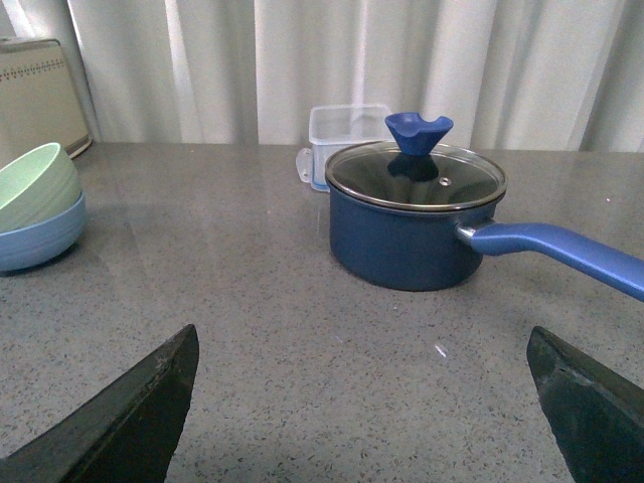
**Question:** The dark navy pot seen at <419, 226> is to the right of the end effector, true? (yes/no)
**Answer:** yes

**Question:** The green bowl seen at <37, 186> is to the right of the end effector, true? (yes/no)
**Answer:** no

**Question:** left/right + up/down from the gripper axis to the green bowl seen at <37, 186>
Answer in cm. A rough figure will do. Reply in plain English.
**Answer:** The sideways and vertical offset from the gripper's axis to the green bowl seen at <37, 186> is 26cm left and 6cm down.

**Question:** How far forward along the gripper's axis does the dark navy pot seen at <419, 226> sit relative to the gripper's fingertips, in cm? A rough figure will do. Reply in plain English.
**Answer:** The approach depth from the fingertips to the dark navy pot seen at <419, 226> is about 21cm.

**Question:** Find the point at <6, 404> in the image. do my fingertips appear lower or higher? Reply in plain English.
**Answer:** In the image, the fingertips appear higher than the point at <6, 404>.

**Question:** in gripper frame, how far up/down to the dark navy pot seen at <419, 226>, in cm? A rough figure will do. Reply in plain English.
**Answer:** For the arm to point straight at the dark navy pot seen at <419, 226>, its up/down shift in the gripper frame is 8cm down.

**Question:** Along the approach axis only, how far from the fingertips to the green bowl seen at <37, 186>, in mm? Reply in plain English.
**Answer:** The green bowl seen at <37, 186> lies ahead of the gripper tips, along the gripper axis, by 250mm.

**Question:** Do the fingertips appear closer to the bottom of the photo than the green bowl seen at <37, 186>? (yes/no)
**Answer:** Yes.

